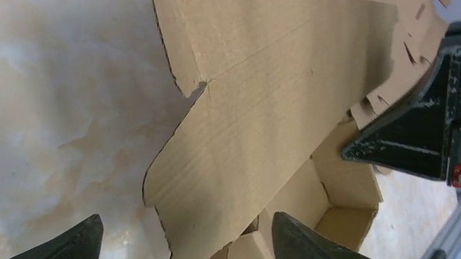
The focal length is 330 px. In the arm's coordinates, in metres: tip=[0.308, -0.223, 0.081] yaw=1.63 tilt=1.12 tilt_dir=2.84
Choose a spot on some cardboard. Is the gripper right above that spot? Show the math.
Cardboard: at (284, 59)
Going straight down, the gripper lands at: (189, 220)
Offset right in the image ≈ 0.044 m
Offset up in the image ≈ 0.083 m
Image right, in the arm's axes = (cos(yaw), sin(yaw)) = (cos(1.63), sin(1.63)) = (-0.059, 0.998)
Image up, in the arm's axes = (-sin(yaw), cos(yaw)) = (-0.998, -0.059)
Move = offset right · image right + offset up · image up = 0.044 · (-0.059, 0.998) + 0.083 · (-0.998, -0.059) = (-0.085, 0.039) m
Goal = tip + move = (0.308, -0.223) + (-0.085, 0.039) = (0.223, -0.184) m
Length of the move = √((-0.085)² + 0.039²) = 0.094 m
Lined up (within 0.02 m)? 0.094 ≥ 0.02, so no
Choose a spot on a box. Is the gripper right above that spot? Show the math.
Box: at (329, 196)
Going straight down, the gripper lands at: (189, 220)
Offset right in the image ≈ 0.224 m
Offset up in the image ≈ 0.025 m
Image right, in the arm's axes = (cos(yaw), sin(yaw)) = (cos(1.63), sin(1.63)) = (-0.059, 0.998)
Image up, in the arm's axes = (-sin(yaw), cos(yaw)) = (-0.998, -0.059)
Move = offset right · image right + offset up · image up = 0.224 · (-0.059, 0.998) + 0.025 · (-0.998, -0.059) = (-0.038, 0.222) m
Goal = tip + move = (0.308, -0.223) + (-0.038, 0.222) = (0.270, -0.001) m
Length of the move = √((-0.038)² + 0.222²) = 0.225 m
Lined up (within 0.02 m)? 0.225 ≥ 0.02, so no
